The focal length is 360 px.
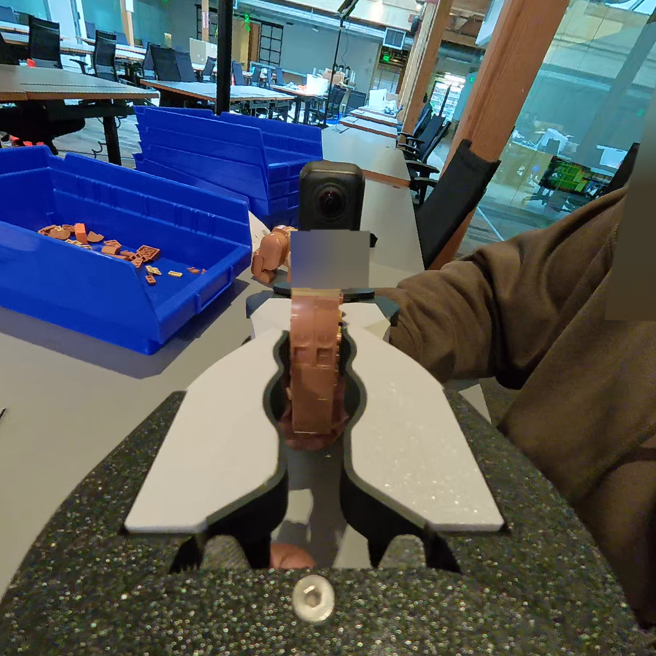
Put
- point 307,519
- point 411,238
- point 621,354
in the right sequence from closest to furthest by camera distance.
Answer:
point 307,519 < point 621,354 < point 411,238

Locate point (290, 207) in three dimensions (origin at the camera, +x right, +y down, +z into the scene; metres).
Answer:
(-0.073, -0.228, 0.703)

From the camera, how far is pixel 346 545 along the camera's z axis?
22.5 cm

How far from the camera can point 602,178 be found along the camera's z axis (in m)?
4.366

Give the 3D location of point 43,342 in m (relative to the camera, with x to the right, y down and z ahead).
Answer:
(-0.263, 0.014, 0.319)

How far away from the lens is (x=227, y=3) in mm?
1228

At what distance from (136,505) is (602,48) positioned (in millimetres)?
6028

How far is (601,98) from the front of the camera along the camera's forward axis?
168.43 inches

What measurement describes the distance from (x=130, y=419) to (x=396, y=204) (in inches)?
50.07

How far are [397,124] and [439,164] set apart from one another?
0.814 meters

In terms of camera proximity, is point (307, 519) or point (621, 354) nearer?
point (307, 519)

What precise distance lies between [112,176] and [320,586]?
0.547 meters

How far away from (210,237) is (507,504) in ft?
1.526

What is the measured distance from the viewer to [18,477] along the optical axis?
0.215 meters

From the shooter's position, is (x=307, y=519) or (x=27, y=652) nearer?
(x=27, y=652)

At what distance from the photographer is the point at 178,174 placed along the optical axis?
68.1 cm

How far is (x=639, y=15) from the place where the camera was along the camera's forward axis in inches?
157.98

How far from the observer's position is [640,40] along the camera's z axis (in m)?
4.007

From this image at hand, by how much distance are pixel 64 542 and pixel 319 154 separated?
80.8 cm

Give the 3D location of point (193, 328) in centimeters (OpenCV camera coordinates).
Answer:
(-14.8, 0.2, 38.3)

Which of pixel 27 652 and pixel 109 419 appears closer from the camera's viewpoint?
pixel 27 652

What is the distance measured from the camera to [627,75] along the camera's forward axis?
4078 millimetres

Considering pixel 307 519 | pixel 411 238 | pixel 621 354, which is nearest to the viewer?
pixel 307 519
